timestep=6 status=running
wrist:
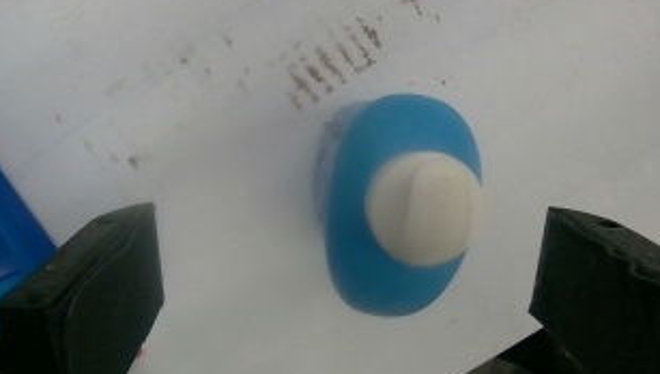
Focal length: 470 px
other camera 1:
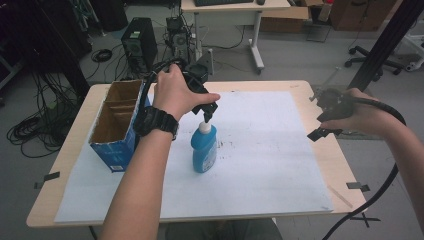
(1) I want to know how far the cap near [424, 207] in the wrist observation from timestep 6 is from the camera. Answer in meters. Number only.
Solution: 0.13
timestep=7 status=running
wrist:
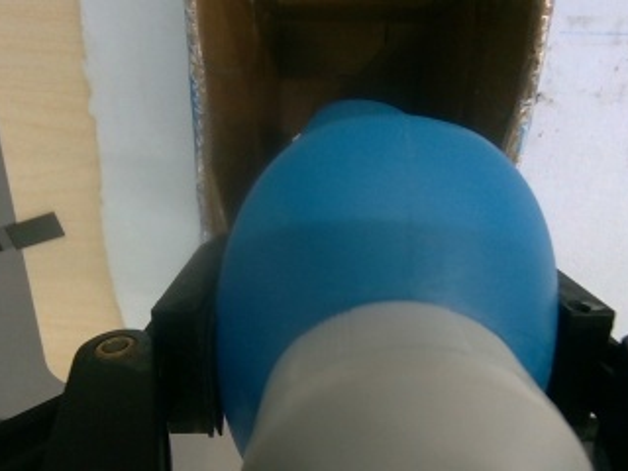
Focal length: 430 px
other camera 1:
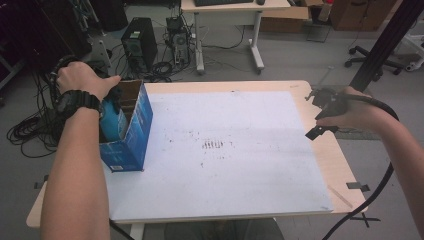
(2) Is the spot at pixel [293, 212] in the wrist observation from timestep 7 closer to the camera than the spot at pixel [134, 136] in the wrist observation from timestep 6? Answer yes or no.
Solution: yes
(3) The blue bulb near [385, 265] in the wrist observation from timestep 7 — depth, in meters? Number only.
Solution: 0.07
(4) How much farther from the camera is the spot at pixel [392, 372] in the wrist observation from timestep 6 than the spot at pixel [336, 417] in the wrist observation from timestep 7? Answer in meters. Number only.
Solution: 0.29
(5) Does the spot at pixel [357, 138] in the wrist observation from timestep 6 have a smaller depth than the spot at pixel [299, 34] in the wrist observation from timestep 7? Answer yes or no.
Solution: yes
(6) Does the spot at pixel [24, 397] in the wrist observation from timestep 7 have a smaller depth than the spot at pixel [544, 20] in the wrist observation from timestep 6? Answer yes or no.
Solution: no
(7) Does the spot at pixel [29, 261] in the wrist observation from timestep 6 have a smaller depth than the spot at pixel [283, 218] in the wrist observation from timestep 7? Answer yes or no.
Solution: no
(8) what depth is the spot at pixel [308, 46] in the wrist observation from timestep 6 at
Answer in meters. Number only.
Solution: 0.31
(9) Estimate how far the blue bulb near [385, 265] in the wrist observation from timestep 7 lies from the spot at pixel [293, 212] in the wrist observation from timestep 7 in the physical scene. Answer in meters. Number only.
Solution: 0.02
